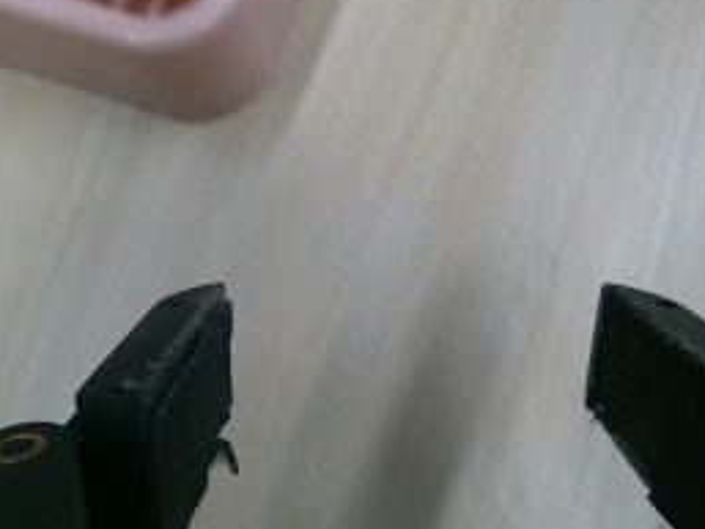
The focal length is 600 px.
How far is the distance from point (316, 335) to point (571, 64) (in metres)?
0.097

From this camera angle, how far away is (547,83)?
0.157 metres

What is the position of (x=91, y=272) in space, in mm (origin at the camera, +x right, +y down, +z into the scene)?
(-65, 2, 149)

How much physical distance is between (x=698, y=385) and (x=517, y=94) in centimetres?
10.2

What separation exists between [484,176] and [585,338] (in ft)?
0.157

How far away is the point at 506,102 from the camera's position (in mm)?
156

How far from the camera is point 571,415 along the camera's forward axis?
5.63 inches

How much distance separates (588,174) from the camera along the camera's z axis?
0.153 m

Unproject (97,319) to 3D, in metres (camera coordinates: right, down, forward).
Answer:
(-0.063, 0.014, 0.147)

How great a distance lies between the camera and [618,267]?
0.149 m

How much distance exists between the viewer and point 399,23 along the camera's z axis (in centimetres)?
15.9

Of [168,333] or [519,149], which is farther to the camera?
[519,149]

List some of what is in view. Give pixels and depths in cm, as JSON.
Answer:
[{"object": "dish", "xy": [119, 26], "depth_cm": 12.4}]

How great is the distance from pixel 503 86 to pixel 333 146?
4.7 centimetres

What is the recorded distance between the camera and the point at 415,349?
14.5cm

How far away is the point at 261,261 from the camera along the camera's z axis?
149mm

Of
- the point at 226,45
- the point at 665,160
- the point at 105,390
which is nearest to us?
the point at 105,390
